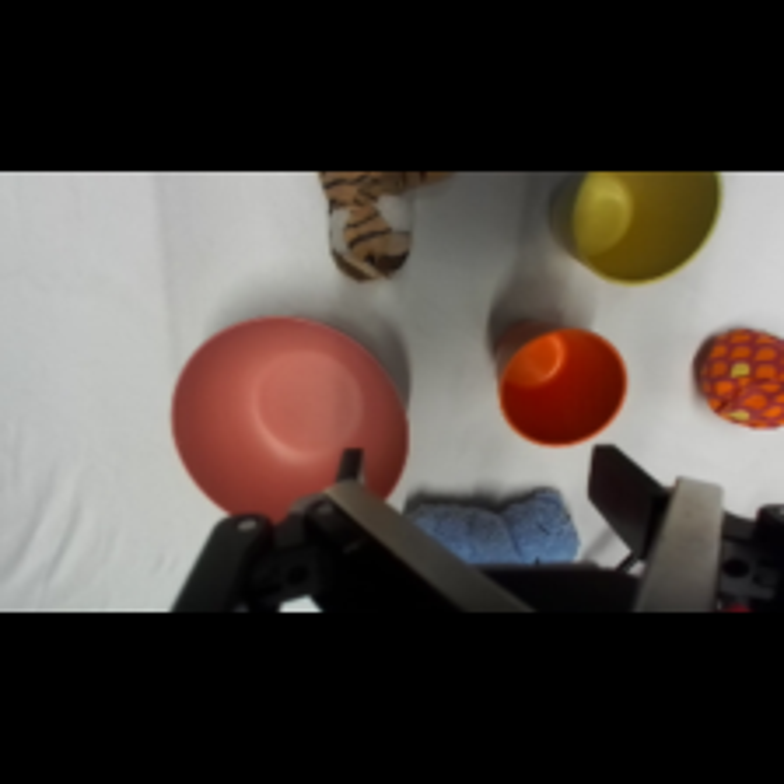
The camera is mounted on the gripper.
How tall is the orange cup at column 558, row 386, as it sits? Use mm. 77mm
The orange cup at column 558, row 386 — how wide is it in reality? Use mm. 90mm
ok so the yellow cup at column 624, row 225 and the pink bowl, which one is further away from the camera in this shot the pink bowl
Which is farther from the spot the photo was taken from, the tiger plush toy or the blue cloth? the blue cloth
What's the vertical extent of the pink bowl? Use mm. 55mm
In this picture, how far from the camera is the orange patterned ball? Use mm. 290mm
